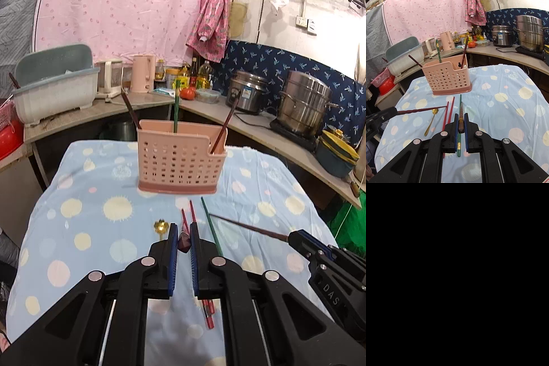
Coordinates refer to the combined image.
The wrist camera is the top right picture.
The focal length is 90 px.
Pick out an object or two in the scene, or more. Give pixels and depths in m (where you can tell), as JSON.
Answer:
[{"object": "gold spoon", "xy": [431, 120], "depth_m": 0.301}, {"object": "rice cooker", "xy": [501, 35], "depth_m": 0.728}, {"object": "green chopstick", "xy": [459, 143]}, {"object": "pink perforated utensil holder", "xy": [446, 78], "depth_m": 0.350}]

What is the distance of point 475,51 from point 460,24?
2.400 ft

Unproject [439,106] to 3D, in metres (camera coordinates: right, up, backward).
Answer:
(-0.070, -0.060, -0.341)

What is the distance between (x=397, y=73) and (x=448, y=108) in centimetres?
72.0

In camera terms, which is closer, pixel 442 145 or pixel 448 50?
pixel 442 145

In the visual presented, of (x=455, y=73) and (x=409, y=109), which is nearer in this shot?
(x=455, y=73)

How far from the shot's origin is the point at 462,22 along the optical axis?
3.511 feet

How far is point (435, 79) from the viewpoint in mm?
364

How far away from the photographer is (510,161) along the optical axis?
36mm

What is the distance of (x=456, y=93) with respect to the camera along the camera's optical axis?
1.264 feet

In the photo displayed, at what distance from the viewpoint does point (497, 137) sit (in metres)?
0.192

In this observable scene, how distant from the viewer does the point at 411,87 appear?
1.790ft

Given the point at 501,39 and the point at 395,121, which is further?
the point at 501,39

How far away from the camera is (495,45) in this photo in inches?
34.61

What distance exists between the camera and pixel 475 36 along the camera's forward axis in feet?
3.602

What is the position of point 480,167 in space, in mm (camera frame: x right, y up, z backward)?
(50, -174, -143)

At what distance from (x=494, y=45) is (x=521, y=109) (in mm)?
935

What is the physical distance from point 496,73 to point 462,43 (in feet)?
2.948
